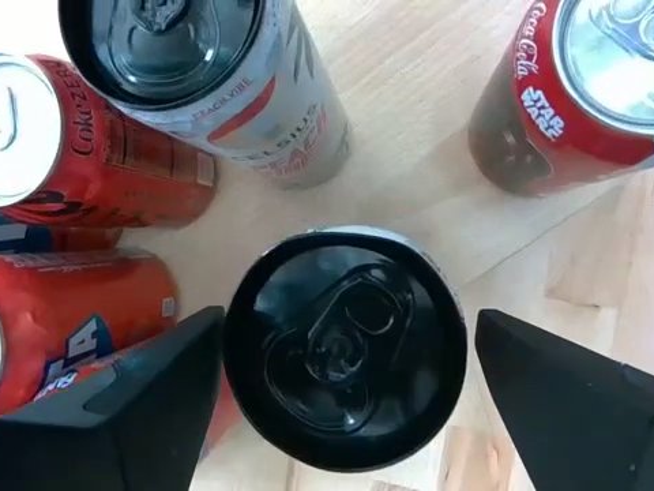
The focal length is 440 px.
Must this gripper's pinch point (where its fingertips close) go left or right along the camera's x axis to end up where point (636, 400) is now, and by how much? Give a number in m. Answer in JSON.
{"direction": "right", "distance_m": 0.038}

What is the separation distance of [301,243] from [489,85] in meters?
0.125

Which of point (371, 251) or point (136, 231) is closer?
point (371, 251)

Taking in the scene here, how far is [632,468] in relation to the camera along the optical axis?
0.063m

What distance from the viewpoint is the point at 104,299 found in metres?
0.202

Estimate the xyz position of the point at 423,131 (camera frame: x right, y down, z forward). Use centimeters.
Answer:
(5.3, -6.3, 24.7)

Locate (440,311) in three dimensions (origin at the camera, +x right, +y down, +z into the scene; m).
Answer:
(0.024, 0.014, 0.095)

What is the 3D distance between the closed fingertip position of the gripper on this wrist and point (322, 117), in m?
0.095

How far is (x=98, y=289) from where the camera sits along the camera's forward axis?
20.1 cm

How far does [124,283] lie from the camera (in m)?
0.223

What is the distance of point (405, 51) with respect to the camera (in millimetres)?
248

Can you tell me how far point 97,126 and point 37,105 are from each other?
1.9cm

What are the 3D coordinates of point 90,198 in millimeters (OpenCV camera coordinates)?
(-90, -18, 164)

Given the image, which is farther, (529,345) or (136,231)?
(136,231)

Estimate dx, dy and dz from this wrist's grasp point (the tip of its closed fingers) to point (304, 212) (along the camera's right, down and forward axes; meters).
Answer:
(-0.020, -0.040, 0.148)

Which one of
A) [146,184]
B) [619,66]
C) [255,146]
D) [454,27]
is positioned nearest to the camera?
[619,66]

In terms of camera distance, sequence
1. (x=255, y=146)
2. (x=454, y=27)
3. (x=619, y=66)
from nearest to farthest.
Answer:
1. (x=619, y=66)
2. (x=255, y=146)
3. (x=454, y=27)

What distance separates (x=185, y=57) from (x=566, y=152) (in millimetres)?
114

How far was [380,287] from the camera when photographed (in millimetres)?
97

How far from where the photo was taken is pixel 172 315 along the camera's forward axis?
0.257 metres

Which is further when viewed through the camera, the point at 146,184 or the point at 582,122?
the point at 146,184

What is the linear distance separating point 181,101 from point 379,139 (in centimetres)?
16.2

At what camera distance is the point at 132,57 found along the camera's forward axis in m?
0.107

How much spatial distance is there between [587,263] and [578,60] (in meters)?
0.191

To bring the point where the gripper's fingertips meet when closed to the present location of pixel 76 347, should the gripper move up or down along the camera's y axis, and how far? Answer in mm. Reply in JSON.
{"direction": "down", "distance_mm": 22}

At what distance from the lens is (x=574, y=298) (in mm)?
276

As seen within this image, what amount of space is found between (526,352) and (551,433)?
0.57 inches
